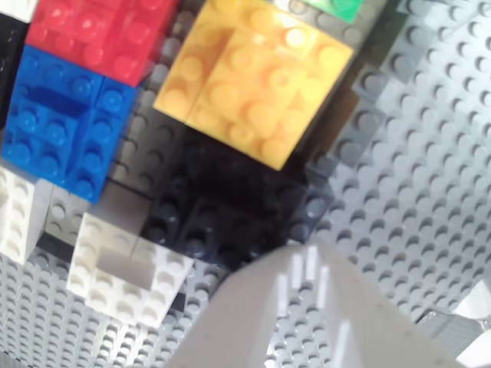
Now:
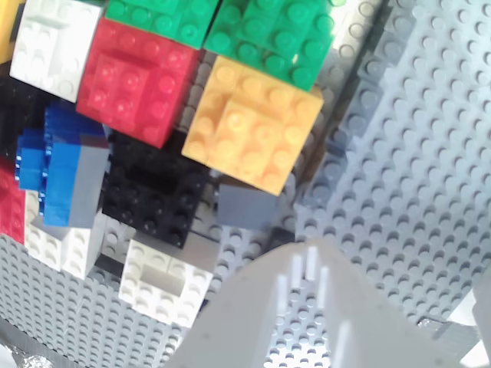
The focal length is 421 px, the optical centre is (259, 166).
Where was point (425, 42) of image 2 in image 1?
out of view
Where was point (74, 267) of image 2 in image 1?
[12, 249]
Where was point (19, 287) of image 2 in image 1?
out of view
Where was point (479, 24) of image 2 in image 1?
out of view
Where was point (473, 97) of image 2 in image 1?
out of view
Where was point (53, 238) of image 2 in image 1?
out of view
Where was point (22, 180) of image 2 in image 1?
out of view
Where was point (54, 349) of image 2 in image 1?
out of view
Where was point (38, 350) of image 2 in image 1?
out of view
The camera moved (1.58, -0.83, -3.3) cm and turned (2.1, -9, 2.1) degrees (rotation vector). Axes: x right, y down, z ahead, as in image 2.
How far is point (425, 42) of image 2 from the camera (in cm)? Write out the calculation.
Same point in image 1: out of view, so can't triangulate
Depth ≈ 11.9 cm
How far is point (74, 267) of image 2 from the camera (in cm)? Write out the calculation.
Same point in image 1: (12, 249)
Lens distortion: too large to triangulate
Depth ≈ 14.4 cm
